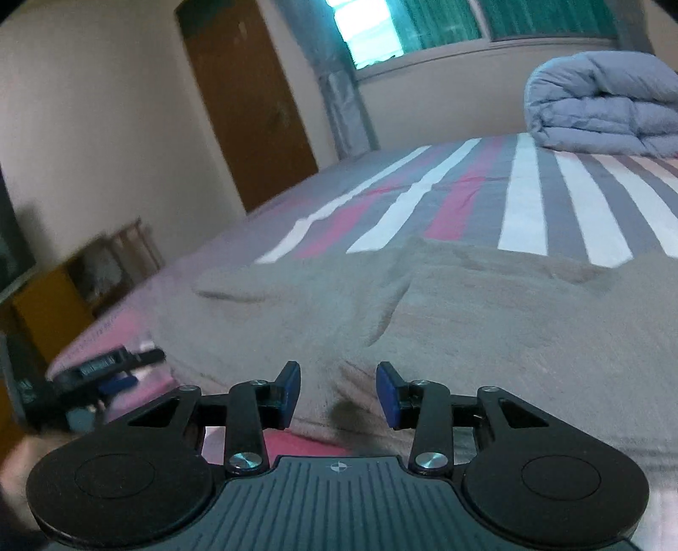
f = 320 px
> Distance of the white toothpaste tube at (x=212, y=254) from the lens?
White toothpaste tube not found.
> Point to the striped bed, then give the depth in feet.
(x=530, y=204), 1.2ft
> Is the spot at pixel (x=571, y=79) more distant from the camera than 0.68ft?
Yes.
